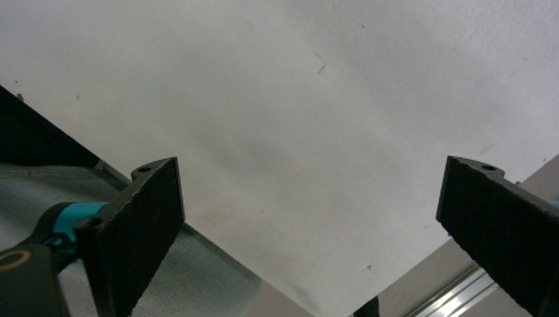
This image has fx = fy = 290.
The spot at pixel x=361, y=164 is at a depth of 0.220 metres.
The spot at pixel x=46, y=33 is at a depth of 0.198 metres.
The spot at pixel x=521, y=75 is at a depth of 0.205 metres.
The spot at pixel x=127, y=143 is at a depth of 0.217 metres.
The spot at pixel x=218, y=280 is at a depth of 0.259 metres.
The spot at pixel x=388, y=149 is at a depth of 0.217 metres.
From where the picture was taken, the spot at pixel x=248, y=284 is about 0.274 metres away.
